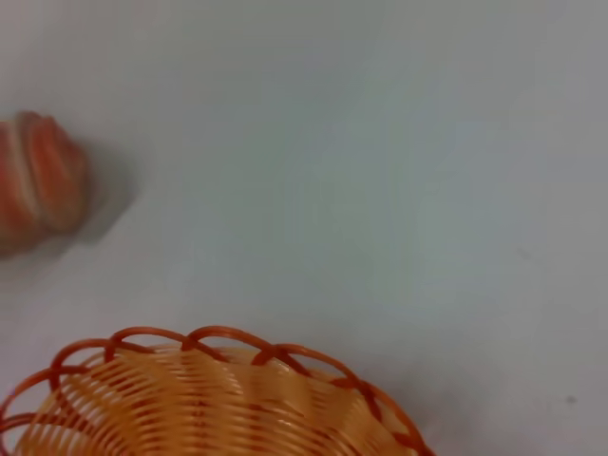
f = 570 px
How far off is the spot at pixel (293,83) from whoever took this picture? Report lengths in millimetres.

Approx. 294mm

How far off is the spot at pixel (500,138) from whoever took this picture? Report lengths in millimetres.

Approx. 262mm

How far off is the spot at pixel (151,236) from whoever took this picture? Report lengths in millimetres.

Approx. 279mm

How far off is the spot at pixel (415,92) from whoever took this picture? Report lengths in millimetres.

Approx. 278mm

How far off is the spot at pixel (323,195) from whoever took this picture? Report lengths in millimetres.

Approx. 269mm

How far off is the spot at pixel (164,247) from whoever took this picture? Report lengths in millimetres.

Approx. 275mm

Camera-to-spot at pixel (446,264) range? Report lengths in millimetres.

Approx. 246mm

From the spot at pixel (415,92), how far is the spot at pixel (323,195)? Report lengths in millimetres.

Approx. 68mm

